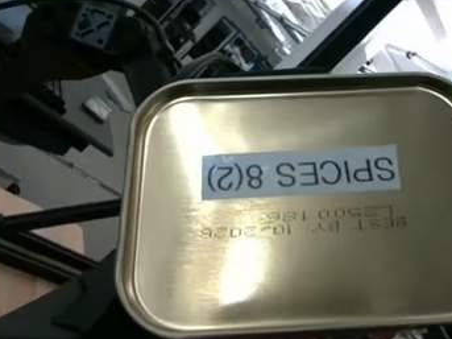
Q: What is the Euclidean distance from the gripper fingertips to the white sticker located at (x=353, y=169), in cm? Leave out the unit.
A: 4.2
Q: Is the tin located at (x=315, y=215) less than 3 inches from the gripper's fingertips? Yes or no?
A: Yes
